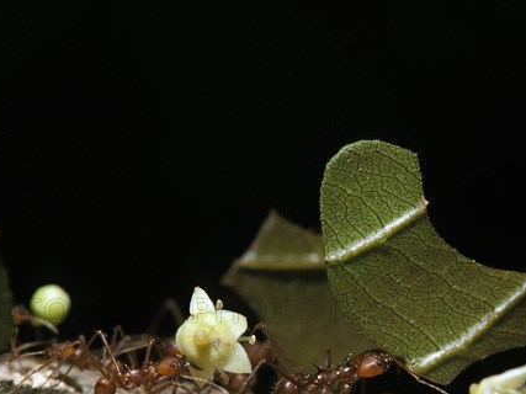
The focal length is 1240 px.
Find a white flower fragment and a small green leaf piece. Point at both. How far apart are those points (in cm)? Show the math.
White flower fragment: pixel (213, 339), depth ≈ 8.0 cm
Small green leaf piece: pixel (414, 269), depth ≈ 8.2 cm
Gap across the image ≈ 1.4 cm
Depth gap = 8.2 - 8.0 = 0.2 cm
Distance = √(gap across the image² + depth gap²) = √(1.4² + 0.2²) = 1.4 cm
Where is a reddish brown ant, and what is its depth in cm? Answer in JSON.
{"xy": [325, 379], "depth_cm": 9.2}
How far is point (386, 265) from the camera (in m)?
0.081
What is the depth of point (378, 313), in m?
0.081
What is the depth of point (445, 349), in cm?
8.2
